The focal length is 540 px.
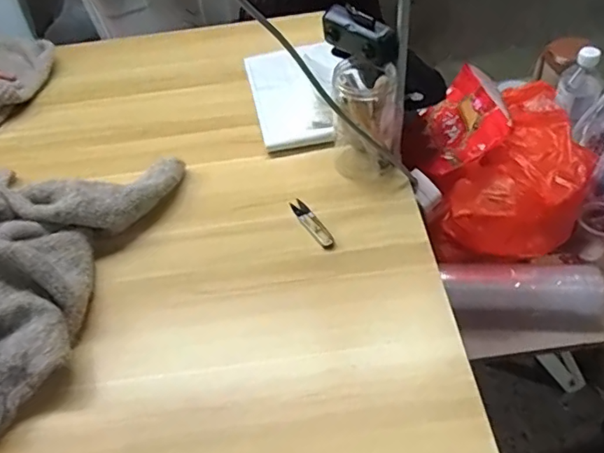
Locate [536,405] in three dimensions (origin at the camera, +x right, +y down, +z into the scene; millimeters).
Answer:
(535, 407, 1219)

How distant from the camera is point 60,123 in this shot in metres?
0.943

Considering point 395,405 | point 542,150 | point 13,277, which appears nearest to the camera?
point 395,405

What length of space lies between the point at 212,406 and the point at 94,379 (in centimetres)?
13.5

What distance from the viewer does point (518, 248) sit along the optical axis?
787 millimetres

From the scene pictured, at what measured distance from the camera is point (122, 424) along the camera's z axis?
0.551 m

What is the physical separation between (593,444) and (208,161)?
38.82 inches

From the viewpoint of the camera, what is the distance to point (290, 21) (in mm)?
1023

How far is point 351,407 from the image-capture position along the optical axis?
54.1 cm

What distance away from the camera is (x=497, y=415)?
1.216 m

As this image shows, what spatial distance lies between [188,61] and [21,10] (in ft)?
3.803

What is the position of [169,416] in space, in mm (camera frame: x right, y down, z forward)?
(-136, 195, 554)

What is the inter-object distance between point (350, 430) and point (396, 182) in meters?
0.351

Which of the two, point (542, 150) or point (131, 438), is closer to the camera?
point (131, 438)

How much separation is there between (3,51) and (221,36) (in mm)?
427

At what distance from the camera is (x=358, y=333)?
59.8cm

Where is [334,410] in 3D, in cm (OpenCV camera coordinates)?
(3.3, 18.5, 54.1)

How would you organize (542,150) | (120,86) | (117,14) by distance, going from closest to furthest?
(542,150) → (120,86) → (117,14)

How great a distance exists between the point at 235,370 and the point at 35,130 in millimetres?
612

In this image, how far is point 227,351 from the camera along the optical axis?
599mm

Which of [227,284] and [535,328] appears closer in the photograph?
[227,284]

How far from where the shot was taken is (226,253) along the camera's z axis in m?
0.693

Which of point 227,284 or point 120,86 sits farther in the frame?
point 120,86
